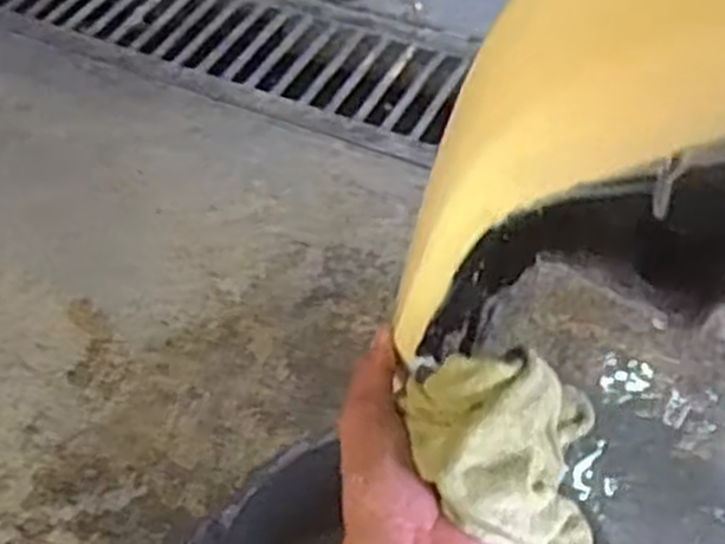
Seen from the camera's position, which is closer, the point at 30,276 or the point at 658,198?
the point at 658,198

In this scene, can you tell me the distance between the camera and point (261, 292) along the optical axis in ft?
3.830

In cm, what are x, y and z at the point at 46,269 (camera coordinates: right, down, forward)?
(-40.7, -0.4, 118.0)

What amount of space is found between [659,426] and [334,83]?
0.757 metres

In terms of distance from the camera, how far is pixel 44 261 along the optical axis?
1189 millimetres

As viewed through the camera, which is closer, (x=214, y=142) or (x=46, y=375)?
(x=46, y=375)

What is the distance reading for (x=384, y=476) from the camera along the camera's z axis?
1.361ft

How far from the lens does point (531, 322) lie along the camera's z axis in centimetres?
112.1

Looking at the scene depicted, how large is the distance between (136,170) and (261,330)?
0.356 m

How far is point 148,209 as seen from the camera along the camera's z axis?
1.261 meters

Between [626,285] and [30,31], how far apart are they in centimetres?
143.3

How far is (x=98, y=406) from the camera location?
1.044 metres

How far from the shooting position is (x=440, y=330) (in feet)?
1.431

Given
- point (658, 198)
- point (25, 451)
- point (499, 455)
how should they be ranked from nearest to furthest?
1. point (658, 198)
2. point (499, 455)
3. point (25, 451)

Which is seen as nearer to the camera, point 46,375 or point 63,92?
point 46,375

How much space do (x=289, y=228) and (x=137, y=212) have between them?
20.8cm

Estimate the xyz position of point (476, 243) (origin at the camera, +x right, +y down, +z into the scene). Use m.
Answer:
(0.046, -0.012, 0.383)

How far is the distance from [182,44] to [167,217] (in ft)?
1.437

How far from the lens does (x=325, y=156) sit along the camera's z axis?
134.5 centimetres

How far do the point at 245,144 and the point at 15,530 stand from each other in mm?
637

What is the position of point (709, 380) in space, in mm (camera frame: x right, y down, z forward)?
(393, 123, 1074)

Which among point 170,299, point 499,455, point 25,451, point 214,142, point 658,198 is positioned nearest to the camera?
point 658,198

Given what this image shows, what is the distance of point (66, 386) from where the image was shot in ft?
3.490
